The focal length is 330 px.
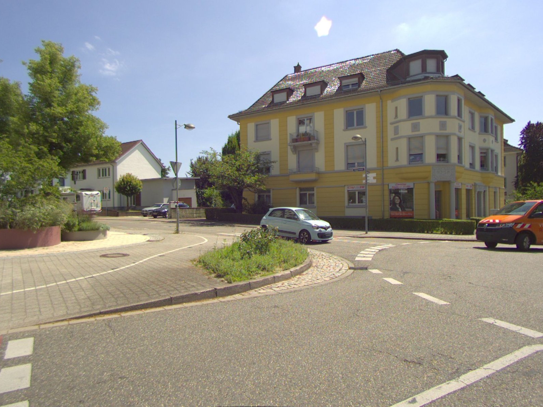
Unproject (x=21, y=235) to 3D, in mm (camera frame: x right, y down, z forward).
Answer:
(-7671, 933, 9840)

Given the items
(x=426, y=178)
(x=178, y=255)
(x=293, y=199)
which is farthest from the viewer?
(x=293, y=199)

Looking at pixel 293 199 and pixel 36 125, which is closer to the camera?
pixel 36 125

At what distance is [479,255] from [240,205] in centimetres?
2227

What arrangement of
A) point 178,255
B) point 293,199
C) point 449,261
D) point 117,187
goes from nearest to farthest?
point 178,255 < point 449,261 < point 293,199 < point 117,187

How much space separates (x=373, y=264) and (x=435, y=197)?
21199 millimetres

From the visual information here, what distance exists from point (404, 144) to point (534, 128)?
1243 inches

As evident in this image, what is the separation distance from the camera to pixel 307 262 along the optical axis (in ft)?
29.0

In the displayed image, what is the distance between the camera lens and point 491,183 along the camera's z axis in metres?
37.5

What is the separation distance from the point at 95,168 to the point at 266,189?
1060 inches

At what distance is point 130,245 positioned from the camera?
35.5 feet

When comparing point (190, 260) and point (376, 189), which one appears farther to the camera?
point (376, 189)

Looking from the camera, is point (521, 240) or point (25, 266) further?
point (521, 240)

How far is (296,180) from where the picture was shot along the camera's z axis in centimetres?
3206

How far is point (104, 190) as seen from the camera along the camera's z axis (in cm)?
4472

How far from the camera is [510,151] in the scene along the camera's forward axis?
49.2 meters

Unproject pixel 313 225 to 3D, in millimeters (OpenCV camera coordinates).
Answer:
(1834, 939, 14746)

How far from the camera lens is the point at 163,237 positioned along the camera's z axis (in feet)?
44.4

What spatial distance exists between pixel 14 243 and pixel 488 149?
39109 mm

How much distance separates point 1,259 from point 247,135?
2835 cm

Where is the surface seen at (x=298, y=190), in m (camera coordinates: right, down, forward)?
(2.52, -1.25, 32.40)

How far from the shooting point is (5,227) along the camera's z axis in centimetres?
957

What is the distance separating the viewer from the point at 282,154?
1287 inches
